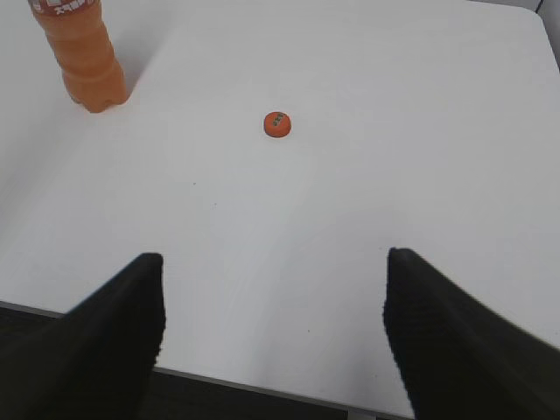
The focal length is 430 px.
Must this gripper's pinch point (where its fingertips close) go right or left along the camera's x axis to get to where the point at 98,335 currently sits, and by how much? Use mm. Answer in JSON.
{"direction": "left", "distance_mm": 32}

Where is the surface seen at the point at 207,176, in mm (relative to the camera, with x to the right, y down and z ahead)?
(-73, -18, 423)

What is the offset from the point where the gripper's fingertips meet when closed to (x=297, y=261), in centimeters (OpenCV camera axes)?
(1.5, 3.2, 24.7)

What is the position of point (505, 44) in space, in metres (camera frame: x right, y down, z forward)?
(0.298, -0.201, 0.579)

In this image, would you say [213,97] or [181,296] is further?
[213,97]

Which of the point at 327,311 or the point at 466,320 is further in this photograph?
the point at 327,311

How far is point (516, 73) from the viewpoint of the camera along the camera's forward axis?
0.538 meters

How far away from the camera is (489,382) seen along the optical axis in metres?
0.068

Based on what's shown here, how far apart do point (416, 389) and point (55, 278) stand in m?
0.330

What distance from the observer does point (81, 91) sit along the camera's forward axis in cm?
45.3

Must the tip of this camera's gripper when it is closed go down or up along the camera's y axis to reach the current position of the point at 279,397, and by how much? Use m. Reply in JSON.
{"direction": "down", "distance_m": 0.121}

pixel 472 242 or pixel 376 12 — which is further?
pixel 376 12

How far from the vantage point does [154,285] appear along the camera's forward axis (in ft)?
0.357

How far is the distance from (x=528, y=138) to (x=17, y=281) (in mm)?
511

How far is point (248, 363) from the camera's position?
31.5cm

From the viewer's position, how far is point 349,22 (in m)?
0.602

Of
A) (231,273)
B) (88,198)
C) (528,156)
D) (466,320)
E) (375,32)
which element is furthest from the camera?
(375,32)

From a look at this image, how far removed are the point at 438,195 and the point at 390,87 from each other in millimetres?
164

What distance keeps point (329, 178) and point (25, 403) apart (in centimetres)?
38.0

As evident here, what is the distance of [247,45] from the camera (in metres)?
0.560

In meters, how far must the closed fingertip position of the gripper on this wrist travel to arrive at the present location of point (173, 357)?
0.231

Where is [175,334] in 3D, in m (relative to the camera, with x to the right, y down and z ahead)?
(-0.081, 0.106, 0.326)

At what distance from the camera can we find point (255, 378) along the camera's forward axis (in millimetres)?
309

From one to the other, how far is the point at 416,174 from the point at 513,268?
0.396ft

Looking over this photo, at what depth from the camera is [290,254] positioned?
372 millimetres

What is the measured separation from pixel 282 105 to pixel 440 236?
0.225m

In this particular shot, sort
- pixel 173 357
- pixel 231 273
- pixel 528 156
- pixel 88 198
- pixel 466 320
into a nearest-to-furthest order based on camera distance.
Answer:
pixel 466 320 → pixel 173 357 → pixel 231 273 → pixel 88 198 → pixel 528 156
